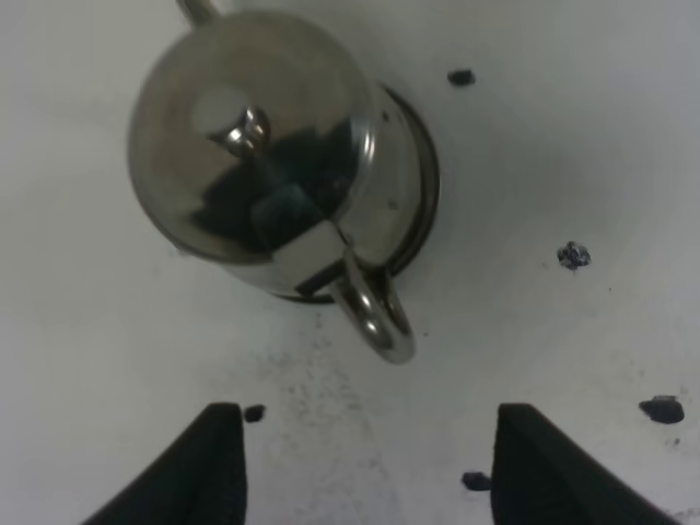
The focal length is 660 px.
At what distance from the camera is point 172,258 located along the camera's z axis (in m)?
0.302

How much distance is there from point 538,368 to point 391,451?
0.069 m

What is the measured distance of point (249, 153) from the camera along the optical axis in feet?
0.598

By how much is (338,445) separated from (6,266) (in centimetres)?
18.3

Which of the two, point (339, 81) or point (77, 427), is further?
point (77, 427)

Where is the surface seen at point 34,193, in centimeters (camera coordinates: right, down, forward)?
(-15.5, -3.5, 32.3)

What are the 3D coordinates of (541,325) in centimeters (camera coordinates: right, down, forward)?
(7.3, 2.4, 26.3)

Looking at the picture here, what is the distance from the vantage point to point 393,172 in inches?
8.41

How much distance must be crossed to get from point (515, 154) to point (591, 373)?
91 millimetres

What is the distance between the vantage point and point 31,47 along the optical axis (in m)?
0.332

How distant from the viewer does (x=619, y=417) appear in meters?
0.253

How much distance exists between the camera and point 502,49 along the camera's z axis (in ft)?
0.901

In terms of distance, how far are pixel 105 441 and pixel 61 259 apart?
8.7 centimetres

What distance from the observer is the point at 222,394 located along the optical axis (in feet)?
0.953

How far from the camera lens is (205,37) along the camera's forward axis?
195 millimetres

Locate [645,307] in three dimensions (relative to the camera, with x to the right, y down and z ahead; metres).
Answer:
(0.109, 0.016, 0.252)

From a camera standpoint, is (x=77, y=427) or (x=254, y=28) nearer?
(x=254, y=28)

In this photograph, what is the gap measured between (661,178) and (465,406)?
116 mm

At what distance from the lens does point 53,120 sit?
324 mm

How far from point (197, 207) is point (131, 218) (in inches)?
5.24
